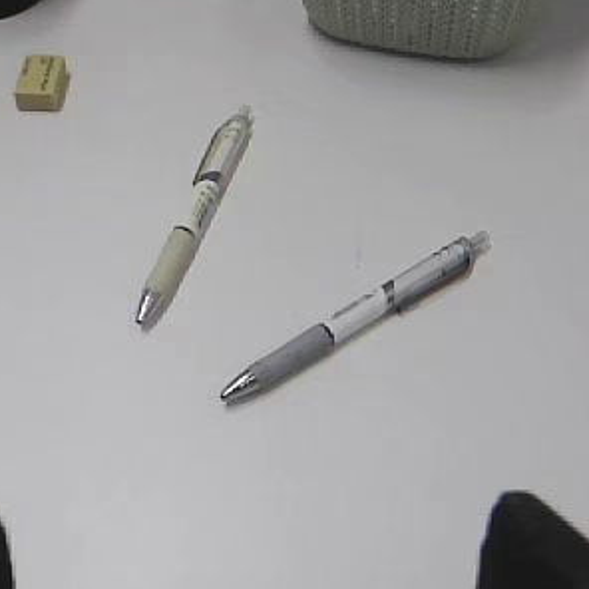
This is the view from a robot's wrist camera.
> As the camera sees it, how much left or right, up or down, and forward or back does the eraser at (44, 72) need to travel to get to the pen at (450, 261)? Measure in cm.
19.4 cm right, 10.6 cm down, 8.2 cm back.
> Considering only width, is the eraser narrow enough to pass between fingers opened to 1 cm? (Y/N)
N.
